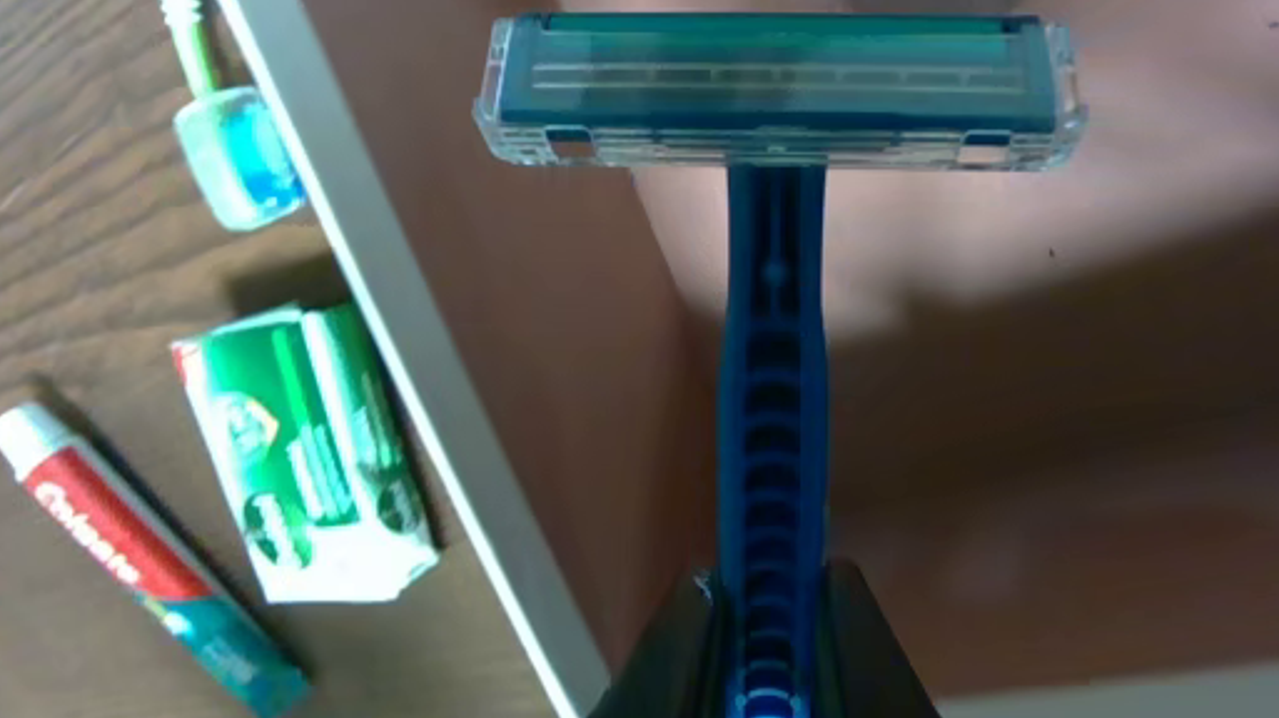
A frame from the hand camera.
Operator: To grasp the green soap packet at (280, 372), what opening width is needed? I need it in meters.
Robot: Maybe 0.054 m.
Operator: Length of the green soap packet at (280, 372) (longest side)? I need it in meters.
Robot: It measures roughly 0.086 m.
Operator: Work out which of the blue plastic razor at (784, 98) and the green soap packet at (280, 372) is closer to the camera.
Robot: Going with the blue plastic razor.
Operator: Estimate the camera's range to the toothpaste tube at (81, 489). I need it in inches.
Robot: Close to 11.0 in.
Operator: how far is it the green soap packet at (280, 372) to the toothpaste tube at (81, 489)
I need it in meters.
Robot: They're about 0.129 m apart.
